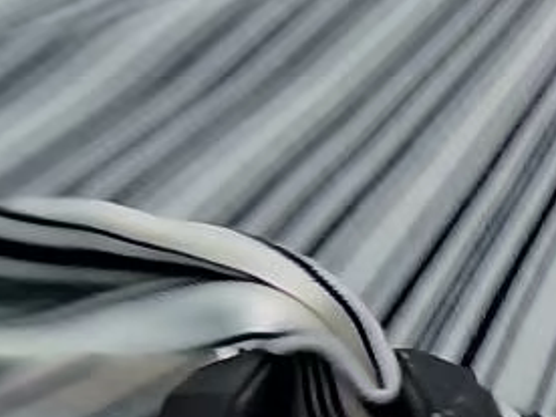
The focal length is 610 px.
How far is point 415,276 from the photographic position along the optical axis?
15.1 cm

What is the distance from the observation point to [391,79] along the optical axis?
213 mm

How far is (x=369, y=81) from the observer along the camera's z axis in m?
0.210

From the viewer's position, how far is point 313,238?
15.6 cm

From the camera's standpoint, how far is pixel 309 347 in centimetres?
8.8

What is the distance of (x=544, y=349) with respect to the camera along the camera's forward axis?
0.443 ft

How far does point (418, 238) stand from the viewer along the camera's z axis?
162 millimetres

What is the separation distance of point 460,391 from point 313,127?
126mm

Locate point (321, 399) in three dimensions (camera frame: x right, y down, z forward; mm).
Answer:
(6, 28, 87)

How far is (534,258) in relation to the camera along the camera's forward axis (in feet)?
0.521

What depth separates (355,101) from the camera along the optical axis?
202 mm

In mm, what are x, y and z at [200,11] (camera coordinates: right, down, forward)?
(-24, -62, 223)

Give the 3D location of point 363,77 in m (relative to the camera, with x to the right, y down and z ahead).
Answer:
(0.029, -0.042, 0.211)

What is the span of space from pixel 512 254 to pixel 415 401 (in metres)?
0.100
